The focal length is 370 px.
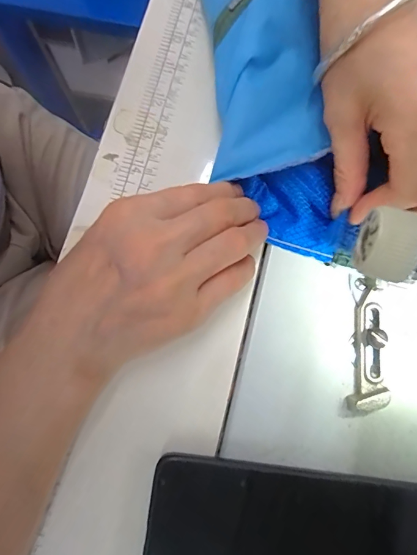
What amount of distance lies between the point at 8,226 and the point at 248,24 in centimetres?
34.9

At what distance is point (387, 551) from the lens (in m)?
0.196

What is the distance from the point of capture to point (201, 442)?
206 mm

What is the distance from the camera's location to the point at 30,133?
16.48 inches

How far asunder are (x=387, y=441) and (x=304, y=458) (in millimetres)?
48

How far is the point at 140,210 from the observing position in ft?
0.566

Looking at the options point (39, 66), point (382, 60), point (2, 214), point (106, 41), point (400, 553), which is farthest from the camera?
point (39, 66)

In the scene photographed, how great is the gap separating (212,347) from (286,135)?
0.135 m

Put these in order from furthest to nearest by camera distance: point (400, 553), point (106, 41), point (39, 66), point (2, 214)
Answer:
point (39, 66) > point (106, 41) > point (2, 214) > point (400, 553)

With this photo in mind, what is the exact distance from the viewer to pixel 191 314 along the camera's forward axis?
18.0 centimetres

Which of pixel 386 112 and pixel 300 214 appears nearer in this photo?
pixel 386 112

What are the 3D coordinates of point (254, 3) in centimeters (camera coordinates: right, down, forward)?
(2.6, -15.5, 20.9)

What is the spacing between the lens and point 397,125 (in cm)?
16.8

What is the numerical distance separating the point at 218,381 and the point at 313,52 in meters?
0.200

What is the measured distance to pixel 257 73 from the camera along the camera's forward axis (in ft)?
0.700

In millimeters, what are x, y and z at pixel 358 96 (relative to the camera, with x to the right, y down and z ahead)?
(75, -90, 183)

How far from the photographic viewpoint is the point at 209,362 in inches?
8.45

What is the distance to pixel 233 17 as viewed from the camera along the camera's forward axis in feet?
0.704

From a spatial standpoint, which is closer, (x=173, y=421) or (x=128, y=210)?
(x=128, y=210)

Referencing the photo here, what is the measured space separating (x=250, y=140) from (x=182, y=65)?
3.60 inches

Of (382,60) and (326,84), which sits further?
(326,84)

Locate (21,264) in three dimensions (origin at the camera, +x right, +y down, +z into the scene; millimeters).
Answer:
(-212, -14, 414)

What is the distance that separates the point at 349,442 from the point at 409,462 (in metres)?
0.034
